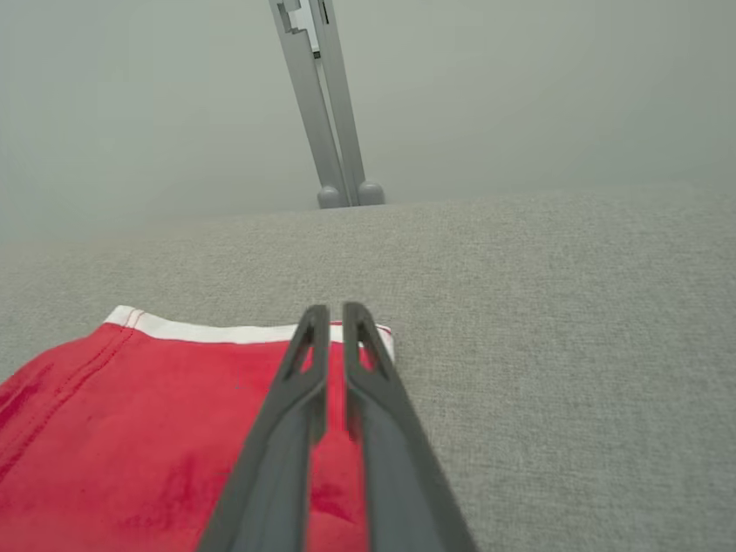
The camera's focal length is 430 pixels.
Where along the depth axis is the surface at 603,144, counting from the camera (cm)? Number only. 60.3
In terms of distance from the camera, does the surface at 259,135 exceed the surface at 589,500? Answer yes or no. yes
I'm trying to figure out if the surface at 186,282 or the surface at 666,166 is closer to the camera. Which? surface at 186,282
